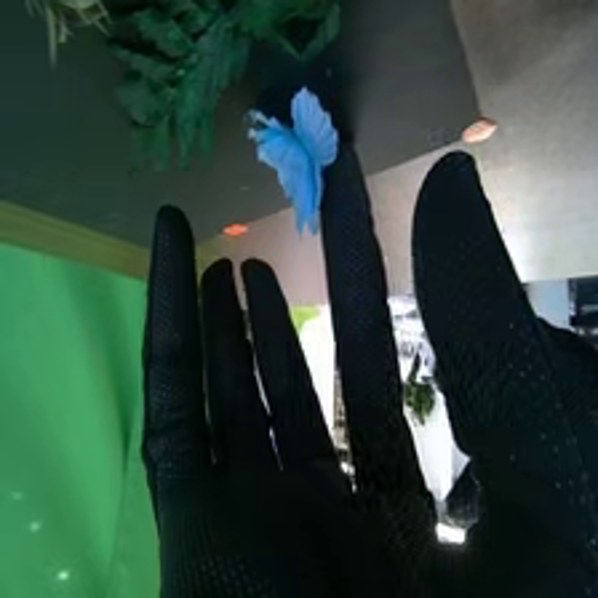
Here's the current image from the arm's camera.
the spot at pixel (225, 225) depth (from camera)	26.5 centimetres.
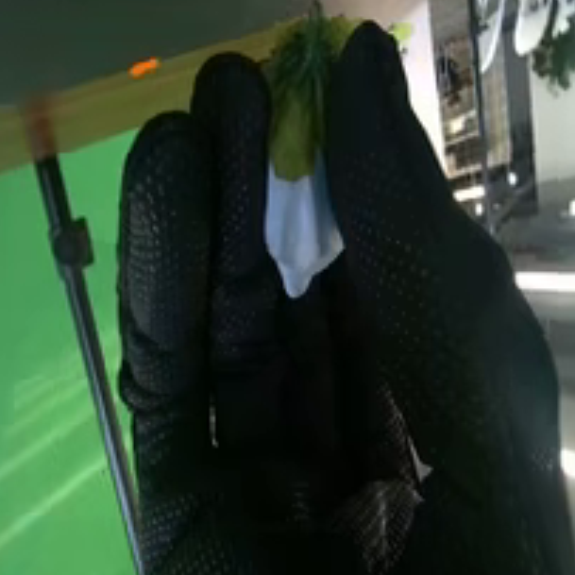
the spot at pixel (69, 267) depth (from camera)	34.6 centimetres.
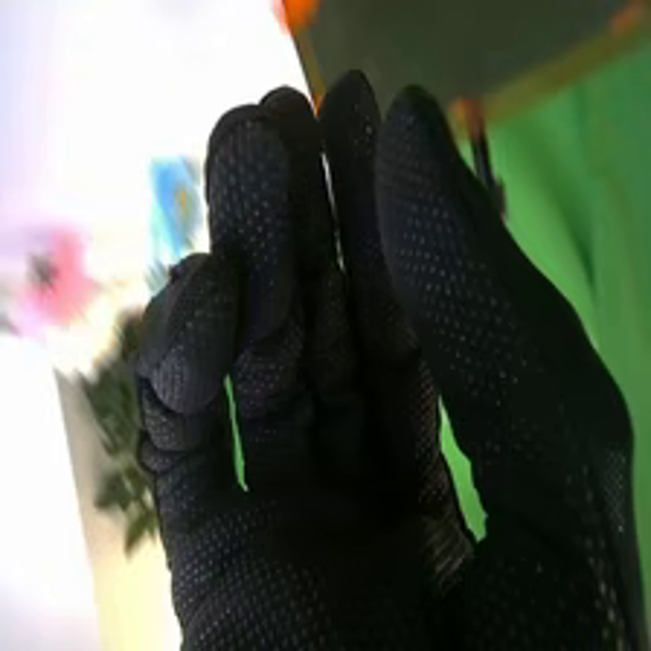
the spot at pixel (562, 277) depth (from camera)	109.5 centimetres.
